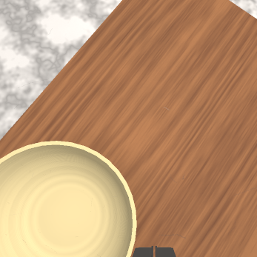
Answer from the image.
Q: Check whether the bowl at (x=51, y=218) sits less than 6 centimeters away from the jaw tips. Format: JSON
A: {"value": false}
